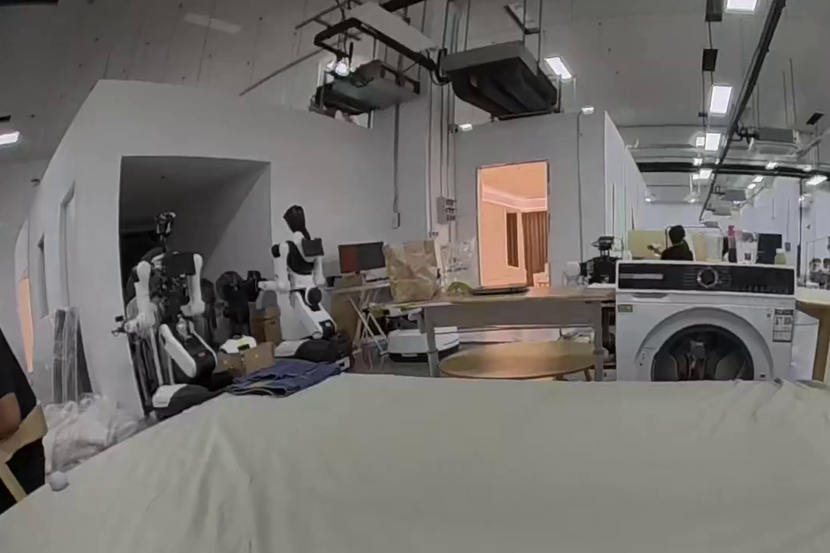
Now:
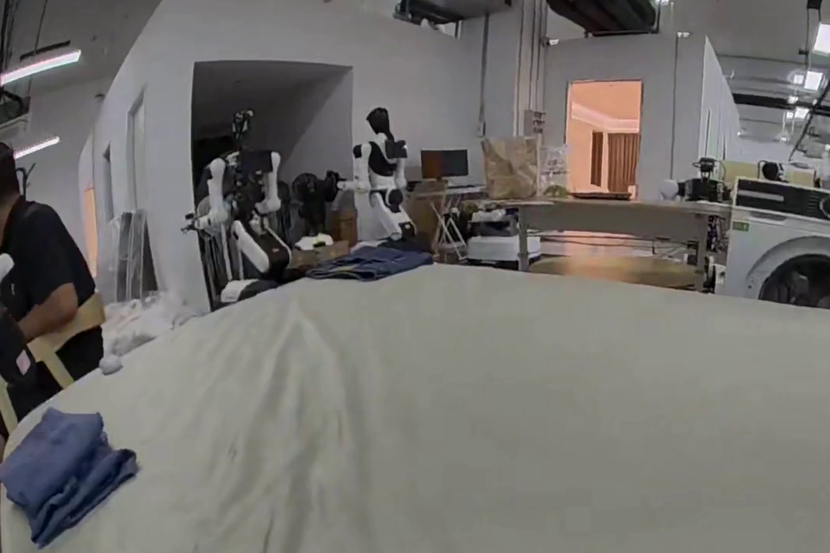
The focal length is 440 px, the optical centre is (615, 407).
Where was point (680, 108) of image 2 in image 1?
[586, 184]
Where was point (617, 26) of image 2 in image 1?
[520, 109]
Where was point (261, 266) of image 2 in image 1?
[189, 371]
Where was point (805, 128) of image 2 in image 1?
[711, 188]
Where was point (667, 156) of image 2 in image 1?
[575, 232]
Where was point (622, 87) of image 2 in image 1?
[529, 168]
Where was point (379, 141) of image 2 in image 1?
[296, 240]
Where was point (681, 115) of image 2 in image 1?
[587, 190]
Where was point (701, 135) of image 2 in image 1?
[607, 208]
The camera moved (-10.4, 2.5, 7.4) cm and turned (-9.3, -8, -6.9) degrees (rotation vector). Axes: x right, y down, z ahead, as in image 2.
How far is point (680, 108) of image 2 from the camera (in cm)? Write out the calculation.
Same point in image 1: (586, 184)
Lens distortion: too large to triangulate
Estimated depth ≈ 512.5 cm
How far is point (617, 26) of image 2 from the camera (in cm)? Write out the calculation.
Same point in image 1: (520, 109)
Lens distortion: too large to triangulate
Estimated depth ≈ 450.6 cm
